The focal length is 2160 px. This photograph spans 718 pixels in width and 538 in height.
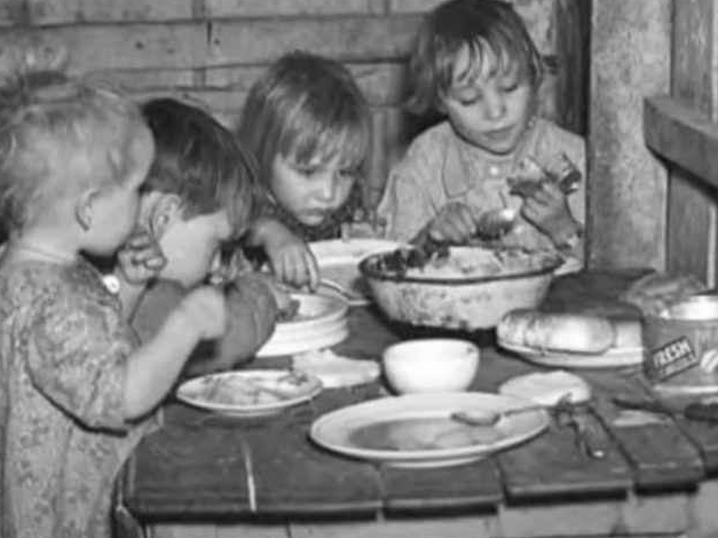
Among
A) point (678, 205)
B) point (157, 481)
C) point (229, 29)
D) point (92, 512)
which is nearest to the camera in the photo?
point (157, 481)

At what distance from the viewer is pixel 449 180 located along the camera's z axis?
426 cm

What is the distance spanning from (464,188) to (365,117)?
268mm

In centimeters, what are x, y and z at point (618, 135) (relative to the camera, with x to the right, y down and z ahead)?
(47, -24, 389)

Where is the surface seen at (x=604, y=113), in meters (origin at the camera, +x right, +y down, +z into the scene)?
(0.44, -0.28, 3.90)

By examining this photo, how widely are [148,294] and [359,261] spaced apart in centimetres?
69

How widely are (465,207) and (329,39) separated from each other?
1073mm

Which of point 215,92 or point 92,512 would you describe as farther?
point 215,92

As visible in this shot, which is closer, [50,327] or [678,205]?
[50,327]

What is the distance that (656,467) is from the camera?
2.48 meters

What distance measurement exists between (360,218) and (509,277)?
132 cm

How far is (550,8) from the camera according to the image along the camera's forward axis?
16.4ft

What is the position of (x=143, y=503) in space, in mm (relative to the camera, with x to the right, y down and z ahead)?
(-242, 264, 2431)

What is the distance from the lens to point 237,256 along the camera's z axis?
3.83 meters

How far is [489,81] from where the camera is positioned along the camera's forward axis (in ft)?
13.6

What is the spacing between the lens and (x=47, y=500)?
2910mm

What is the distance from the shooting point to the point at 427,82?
168 inches

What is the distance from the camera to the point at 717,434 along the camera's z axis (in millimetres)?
2580

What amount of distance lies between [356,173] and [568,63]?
0.93m

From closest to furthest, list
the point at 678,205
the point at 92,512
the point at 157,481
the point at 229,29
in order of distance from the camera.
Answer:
the point at 157,481 → the point at 92,512 → the point at 678,205 → the point at 229,29

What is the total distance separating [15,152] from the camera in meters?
2.95

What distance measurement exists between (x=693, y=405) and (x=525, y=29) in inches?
68.2
